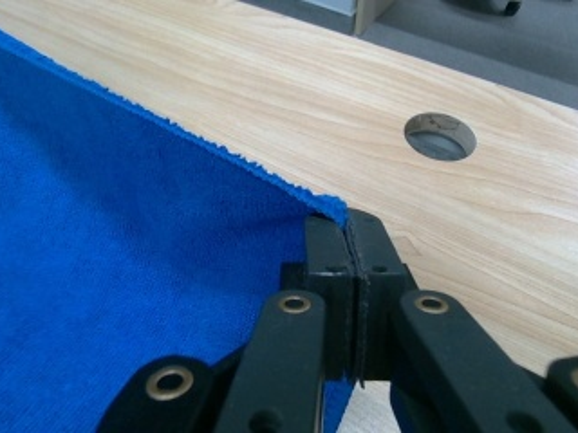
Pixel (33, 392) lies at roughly 17.3 cm from the camera.
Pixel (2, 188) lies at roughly 23.5 cm from the camera.
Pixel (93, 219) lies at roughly 22.3 cm from the camera.
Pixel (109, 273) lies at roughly 20.8 cm from the camera.
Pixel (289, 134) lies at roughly 27.1 cm from the camera.
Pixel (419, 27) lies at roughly 146.7 cm from the camera.
